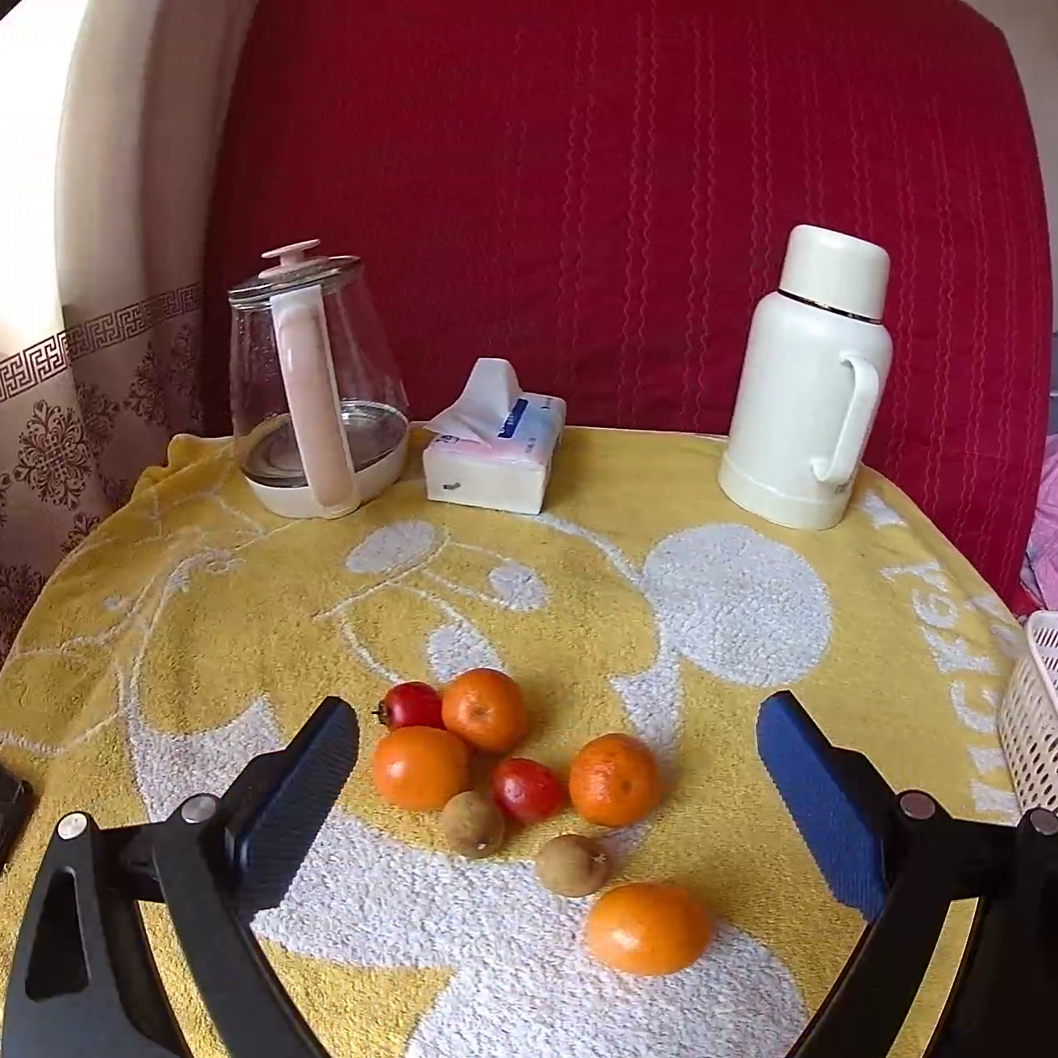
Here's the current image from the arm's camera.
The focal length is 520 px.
If a grayscale depth render shows close things white and distant things black, which would be blacker, the tissue pack or the orange at (653, 930)?
Answer:
the tissue pack
In the image, which direction should the tissue pack be nudged to increase its distance from the orange at (653, 930), left or right?
Answer:
left
Would denying that the tissue pack is to the right of the orange at (653, 930) be a mistake?
Answer:
no
If the camera can't move and both are equally far away, which of the orange at (653, 930) or the tissue pack would need a more telephoto setting to fill the picture?
Answer:
the orange
Rotating the picture 90 degrees counterclockwise, which would sit farther left, the orange at (653, 930) or the tissue pack?
Answer:
the tissue pack
Would a student be correct in claiming the camera is closer to the tissue pack than to the orange at (653, 930)?
Answer:
no
